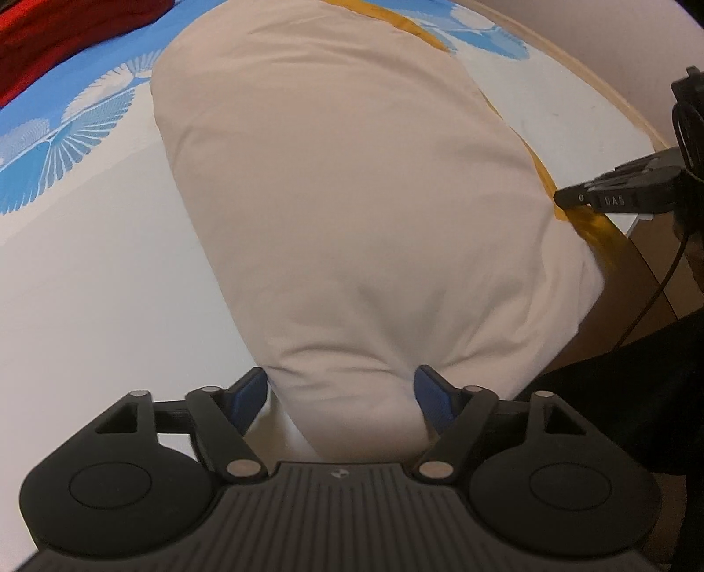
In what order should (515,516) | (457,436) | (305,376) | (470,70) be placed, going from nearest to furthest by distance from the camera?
1. (515,516)
2. (457,436)
3. (305,376)
4. (470,70)

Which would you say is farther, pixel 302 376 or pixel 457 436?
pixel 302 376

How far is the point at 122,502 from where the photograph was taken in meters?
0.041

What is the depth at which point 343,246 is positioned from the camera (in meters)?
0.146

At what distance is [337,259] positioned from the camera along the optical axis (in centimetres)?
14.4

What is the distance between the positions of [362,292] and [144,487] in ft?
0.377

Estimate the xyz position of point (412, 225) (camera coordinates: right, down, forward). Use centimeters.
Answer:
(3.4, -3.4, 15.5)

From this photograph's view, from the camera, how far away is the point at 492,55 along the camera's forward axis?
45.0 cm

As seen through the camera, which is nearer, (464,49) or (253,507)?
(253,507)

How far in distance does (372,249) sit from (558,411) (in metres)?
0.102

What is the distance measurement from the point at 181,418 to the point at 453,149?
0.193 meters

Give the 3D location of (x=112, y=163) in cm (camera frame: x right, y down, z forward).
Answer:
(-21.9, -12.4, 23.3)

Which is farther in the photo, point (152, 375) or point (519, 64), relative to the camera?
point (519, 64)

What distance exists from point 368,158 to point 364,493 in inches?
6.01

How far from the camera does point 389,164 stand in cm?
16.1

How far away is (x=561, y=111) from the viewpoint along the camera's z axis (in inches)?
14.83

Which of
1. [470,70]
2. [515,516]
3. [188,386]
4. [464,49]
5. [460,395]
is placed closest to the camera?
[515,516]

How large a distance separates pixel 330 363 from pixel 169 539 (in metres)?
0.103

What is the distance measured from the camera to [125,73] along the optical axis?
0.337 meters

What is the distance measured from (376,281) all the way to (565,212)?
21.6cm

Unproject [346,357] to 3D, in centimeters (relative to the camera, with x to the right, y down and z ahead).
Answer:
(0.1, 2.7, 13.9)

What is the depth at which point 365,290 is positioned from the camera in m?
0.145

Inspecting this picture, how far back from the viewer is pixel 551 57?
58.4cm
